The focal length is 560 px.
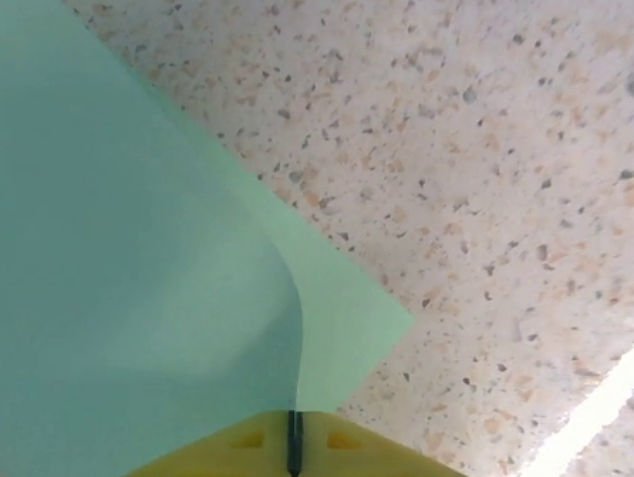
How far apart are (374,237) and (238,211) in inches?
1.33

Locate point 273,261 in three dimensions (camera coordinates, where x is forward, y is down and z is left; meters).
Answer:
(0.134, 0.006, 0.011)

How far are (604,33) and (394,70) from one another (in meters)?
0.050

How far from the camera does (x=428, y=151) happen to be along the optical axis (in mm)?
133

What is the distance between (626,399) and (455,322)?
0.041 meters

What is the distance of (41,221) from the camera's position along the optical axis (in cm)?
13.8

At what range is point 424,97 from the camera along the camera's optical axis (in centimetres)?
13.5

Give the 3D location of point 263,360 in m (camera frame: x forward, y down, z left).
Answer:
(0.132, 0.029, 0.013)

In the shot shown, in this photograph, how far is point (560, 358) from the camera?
128mm

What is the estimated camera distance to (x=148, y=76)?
14.0 cm

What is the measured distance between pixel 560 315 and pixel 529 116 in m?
0.047

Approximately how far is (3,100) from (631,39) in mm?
157

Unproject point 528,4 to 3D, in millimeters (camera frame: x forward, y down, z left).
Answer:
(135, -56, -51)

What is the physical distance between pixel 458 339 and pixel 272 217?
5.2 centimetres

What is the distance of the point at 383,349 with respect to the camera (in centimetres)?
13.0

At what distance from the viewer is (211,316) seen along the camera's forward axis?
134 millimetres

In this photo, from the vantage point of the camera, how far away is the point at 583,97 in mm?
132

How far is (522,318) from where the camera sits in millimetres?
129
